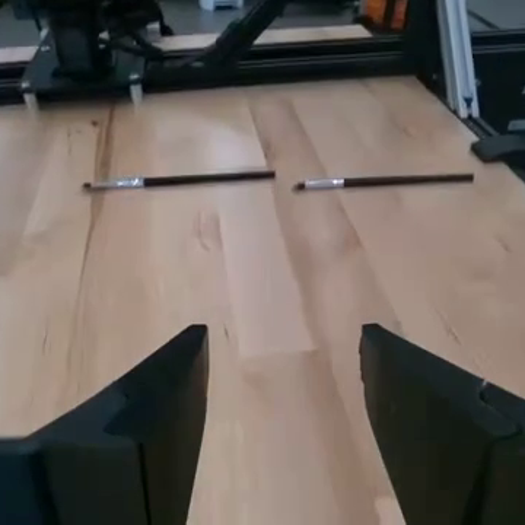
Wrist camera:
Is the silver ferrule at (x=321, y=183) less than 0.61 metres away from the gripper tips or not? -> Yep
